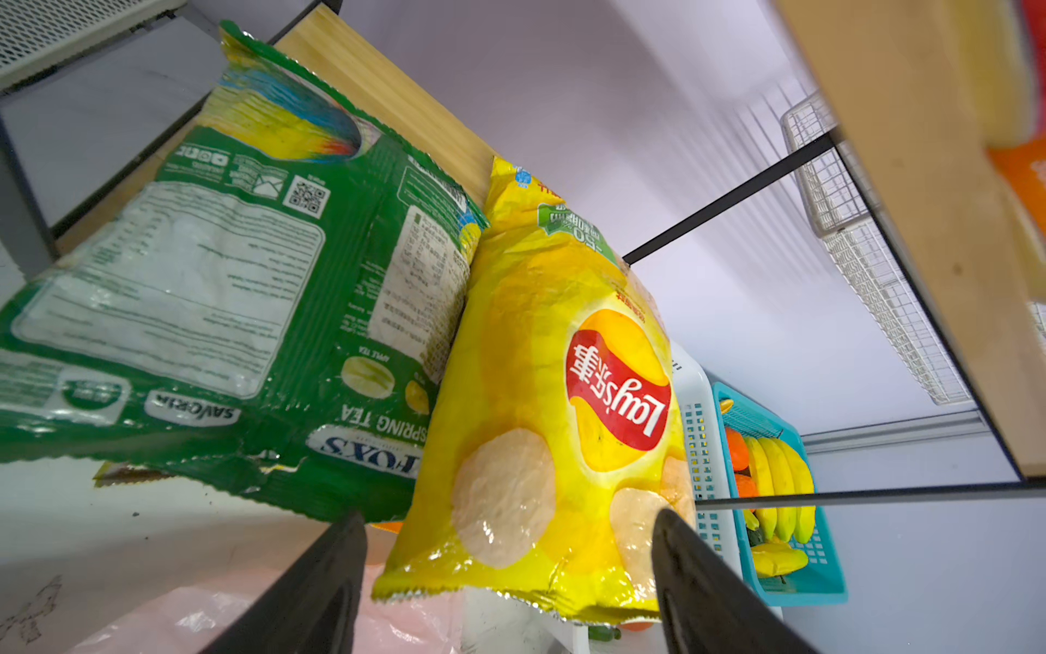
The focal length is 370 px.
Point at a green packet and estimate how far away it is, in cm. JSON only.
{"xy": [230, 346], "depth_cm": 10.8}
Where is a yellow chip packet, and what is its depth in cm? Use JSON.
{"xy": [553, 468], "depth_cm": 14.1}
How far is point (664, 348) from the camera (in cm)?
21.5
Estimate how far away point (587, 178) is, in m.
0.437
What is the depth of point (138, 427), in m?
0.098
